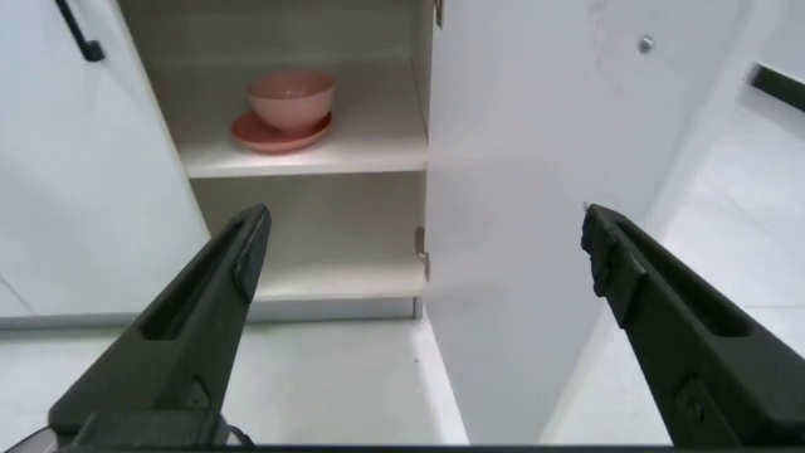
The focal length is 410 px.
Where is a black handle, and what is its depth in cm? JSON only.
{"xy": [91, 45], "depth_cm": 46.0}
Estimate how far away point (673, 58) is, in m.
0.183
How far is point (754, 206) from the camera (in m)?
1.117
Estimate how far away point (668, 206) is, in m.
0.199
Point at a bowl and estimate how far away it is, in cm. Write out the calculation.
Pixel: (289, 112)
Opposite edges: (250, 101), (332, 101)
Size in the image = 332 - 250 = 82 px
Real size ≈ 12.1 cm
Distance from the camera = focal length × real size / size in the image = 410 × 12.1 / 82 = 60.5 cm
